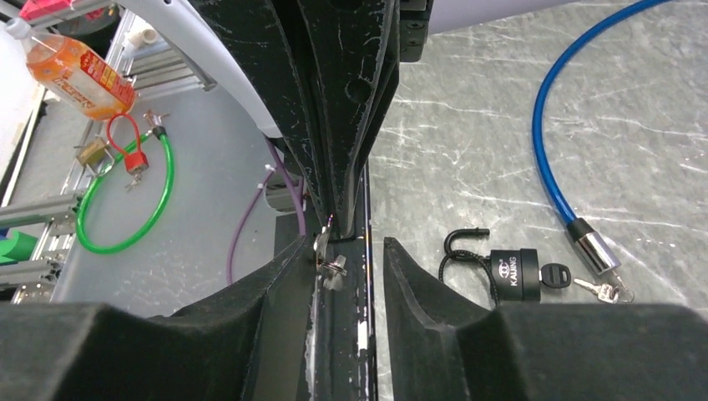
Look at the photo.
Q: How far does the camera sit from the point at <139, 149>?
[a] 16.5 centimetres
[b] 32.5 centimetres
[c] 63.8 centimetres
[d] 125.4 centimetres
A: c
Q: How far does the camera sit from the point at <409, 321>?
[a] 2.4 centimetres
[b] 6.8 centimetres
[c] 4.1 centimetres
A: b
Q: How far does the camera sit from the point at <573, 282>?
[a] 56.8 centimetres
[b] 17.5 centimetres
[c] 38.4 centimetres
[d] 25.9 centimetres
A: c
